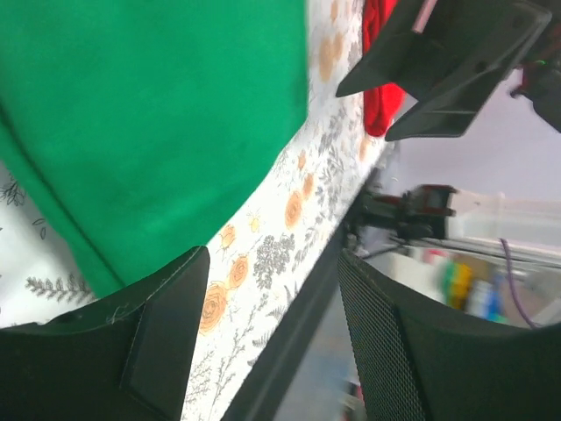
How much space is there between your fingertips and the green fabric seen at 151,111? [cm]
Close to 8.9 cm.
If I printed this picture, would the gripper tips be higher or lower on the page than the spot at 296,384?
In the picture, the gripper tips appear higher than the spot at 296,384.
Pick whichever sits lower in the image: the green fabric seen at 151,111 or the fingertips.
In the image, the fingertips appear lower than the green fabric seen at 151,111.
